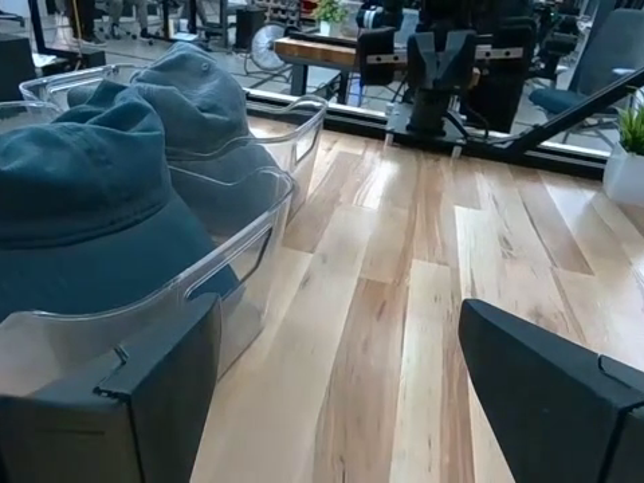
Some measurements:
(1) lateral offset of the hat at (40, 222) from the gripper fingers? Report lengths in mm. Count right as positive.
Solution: -140
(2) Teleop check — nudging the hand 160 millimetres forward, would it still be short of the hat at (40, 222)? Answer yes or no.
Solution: No.
